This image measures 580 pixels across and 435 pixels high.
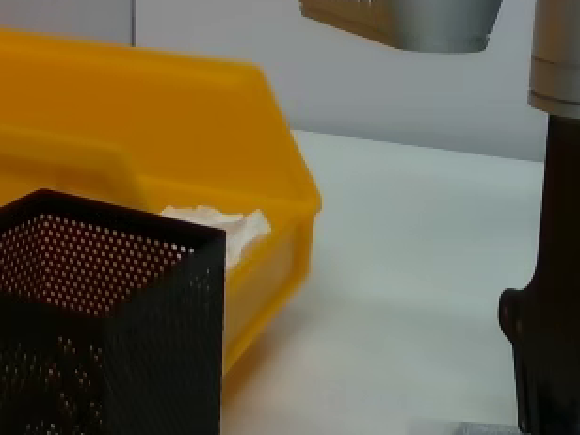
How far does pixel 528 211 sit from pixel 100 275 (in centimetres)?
38.6

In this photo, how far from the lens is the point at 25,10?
69.8 centimetres

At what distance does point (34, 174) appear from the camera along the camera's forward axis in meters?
0.42

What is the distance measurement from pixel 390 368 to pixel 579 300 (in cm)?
17.4

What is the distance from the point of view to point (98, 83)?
54.0cm

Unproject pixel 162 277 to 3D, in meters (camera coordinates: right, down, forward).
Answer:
(-0.036, 0.017, 0.325)

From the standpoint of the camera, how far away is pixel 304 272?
52.6 centimetres

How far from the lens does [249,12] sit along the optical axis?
0.83m

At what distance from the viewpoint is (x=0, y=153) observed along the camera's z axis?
41.5 cm

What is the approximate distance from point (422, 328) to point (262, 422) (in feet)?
0.39

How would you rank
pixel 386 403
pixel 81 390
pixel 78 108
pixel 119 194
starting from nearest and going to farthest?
pixel 81 390 < pixel 119 194 < pixel 386 403 < pixel 78 108

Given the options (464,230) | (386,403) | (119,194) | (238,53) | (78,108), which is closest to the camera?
(119,194)

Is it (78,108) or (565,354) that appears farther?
(78,108)

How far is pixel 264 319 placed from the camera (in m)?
0.48

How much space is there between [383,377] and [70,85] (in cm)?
20.1

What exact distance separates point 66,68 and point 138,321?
10.02 inches

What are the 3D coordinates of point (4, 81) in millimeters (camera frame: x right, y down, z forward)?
(-137, -65, 555)

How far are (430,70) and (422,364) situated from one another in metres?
0.35

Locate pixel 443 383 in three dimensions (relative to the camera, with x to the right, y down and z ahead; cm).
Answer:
(6.7, 7.3, 50.1)

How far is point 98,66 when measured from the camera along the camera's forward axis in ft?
1.76

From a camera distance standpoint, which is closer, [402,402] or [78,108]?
[402,402]

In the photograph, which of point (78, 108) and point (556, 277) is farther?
point (78, 108)

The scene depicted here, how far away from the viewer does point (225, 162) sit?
0.53 meters
